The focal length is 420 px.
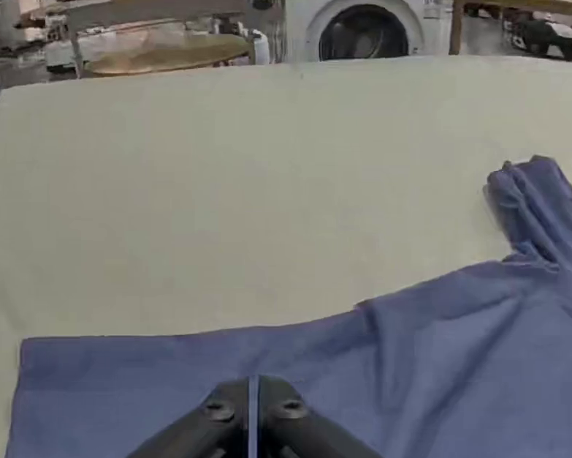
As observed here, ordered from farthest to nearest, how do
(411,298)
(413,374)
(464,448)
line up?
1. (411,298)
2. (413,374)
3. (464,448)

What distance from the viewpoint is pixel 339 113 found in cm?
64.2

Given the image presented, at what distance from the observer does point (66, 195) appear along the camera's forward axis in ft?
1.443

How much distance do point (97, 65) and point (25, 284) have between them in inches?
61.28

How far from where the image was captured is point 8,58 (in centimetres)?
391.3

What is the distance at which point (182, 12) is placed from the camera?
139.5 cm

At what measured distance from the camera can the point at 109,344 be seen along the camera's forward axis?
0.278 metres

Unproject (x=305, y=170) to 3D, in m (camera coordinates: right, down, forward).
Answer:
(0.024, -0.070, 0.492)

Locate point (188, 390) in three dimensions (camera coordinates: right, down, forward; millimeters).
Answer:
(-62, 106, 255)

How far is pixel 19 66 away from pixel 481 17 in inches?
251.90

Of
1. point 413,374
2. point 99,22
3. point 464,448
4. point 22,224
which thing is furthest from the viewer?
point 99,22

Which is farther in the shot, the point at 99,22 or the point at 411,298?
the point at 99,22

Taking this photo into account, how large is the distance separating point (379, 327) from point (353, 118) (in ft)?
1.341

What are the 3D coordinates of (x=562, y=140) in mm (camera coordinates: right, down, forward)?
(446, -131, 569)

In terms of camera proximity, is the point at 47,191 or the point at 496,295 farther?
the point at 47,191

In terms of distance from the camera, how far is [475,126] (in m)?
0.604

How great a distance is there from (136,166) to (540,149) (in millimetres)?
574

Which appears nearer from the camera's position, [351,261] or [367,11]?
[351,261]

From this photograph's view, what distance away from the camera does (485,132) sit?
0.588 meters

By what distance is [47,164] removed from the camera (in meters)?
0.500

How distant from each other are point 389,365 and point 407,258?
12.3cm

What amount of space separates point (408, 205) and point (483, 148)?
0.689 ft

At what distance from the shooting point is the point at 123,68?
1494 millimetres
